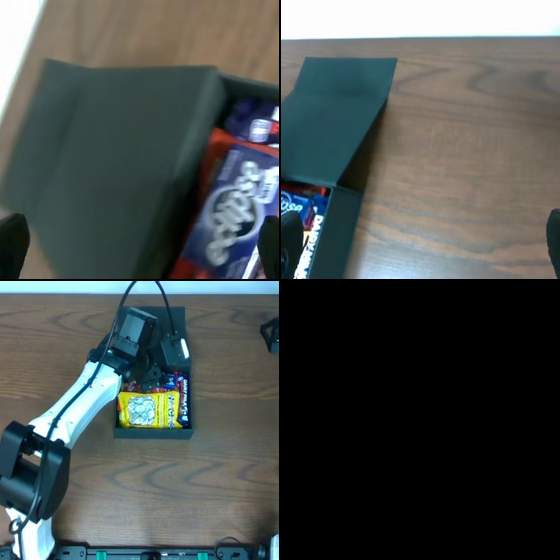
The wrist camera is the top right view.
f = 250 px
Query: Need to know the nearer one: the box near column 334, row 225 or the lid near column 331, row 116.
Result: the box
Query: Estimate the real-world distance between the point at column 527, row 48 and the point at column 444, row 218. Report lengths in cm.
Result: 29.3 cm
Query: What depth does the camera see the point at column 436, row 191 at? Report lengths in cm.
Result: 36.0 cm
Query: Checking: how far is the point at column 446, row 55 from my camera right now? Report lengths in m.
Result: 0.430 m
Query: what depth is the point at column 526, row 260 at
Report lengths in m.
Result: 0.306 m
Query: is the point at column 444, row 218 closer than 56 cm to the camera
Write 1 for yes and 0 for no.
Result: 1
